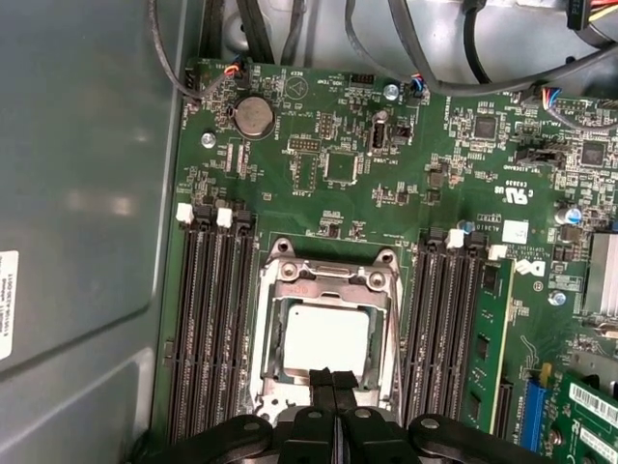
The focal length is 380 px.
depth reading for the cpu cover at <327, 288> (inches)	7.8
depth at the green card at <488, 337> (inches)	7.2
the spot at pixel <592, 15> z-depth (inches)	6.6
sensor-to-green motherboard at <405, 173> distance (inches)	8.0
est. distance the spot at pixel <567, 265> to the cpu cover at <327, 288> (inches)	5.1
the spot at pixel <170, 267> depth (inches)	8.1
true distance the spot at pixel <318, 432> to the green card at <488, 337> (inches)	4.8
